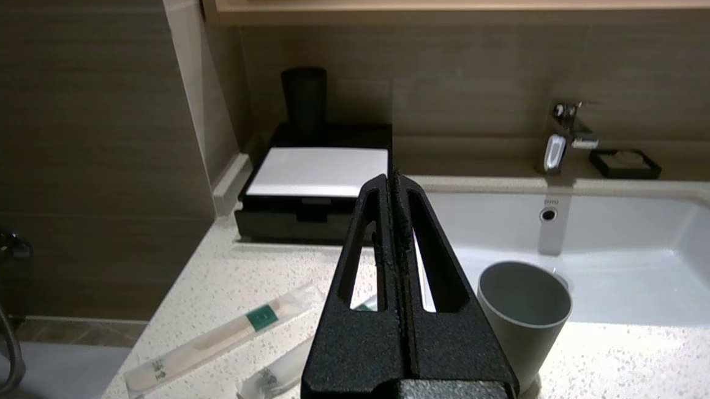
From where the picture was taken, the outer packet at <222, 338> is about 17 in away.
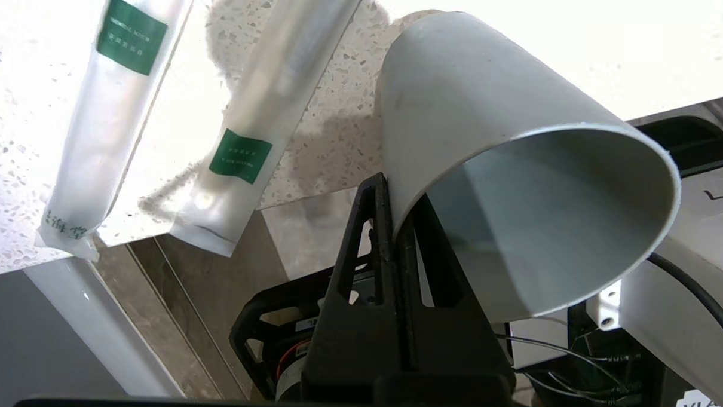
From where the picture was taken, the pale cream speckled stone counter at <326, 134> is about 9 in away.
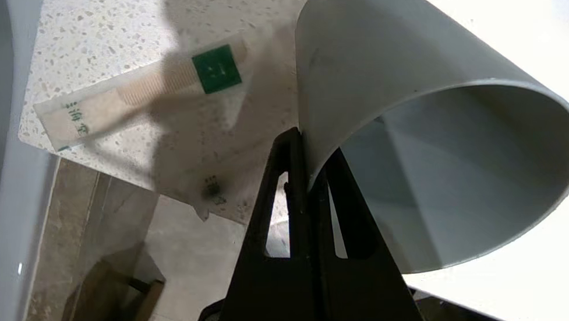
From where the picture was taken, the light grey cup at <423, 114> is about 7 in away.
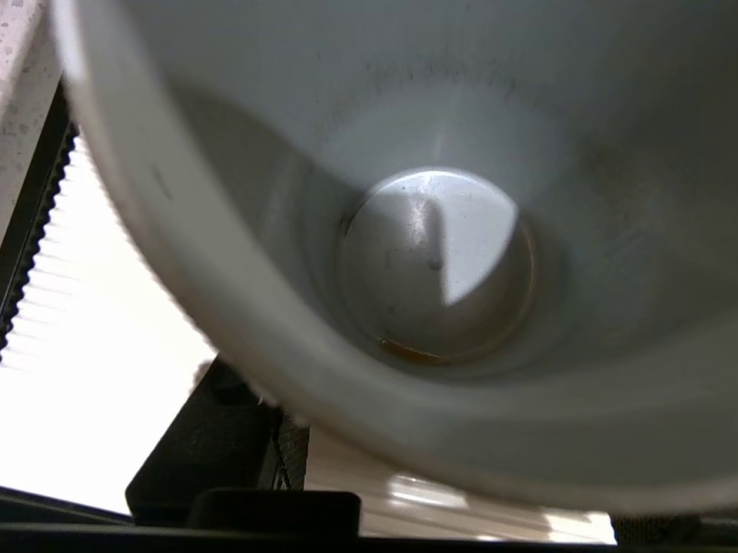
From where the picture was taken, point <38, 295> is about 6 in away.
